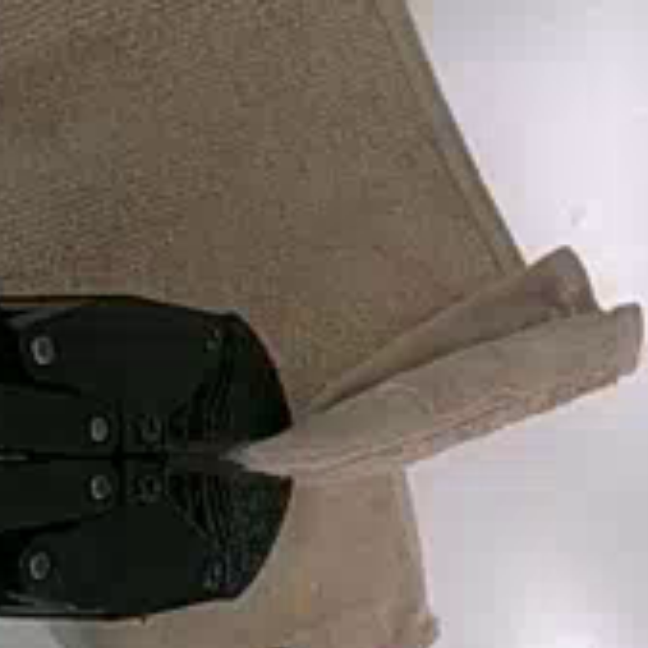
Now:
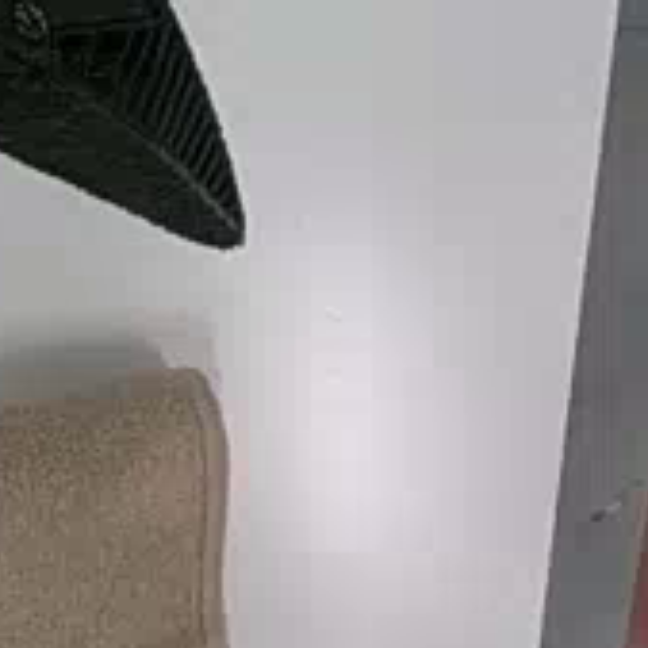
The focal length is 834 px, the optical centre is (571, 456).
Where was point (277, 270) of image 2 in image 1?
out of view
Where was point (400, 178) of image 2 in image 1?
out of view
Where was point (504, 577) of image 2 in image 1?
out of view
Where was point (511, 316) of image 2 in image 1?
out of view
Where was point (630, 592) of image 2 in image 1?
out of view
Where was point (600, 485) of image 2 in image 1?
out of view
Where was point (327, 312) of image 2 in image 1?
out of view
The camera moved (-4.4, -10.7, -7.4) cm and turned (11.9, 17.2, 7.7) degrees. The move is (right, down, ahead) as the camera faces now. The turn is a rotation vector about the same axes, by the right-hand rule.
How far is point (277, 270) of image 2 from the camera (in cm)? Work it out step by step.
Same point in image 1: out of view, so can't triangulate
Estimated depth ≈ 33.7 cm
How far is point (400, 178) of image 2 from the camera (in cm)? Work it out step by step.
Same point in image 1: out of view, so can't triangulate
Estimated depth ≈ 36.7 cm
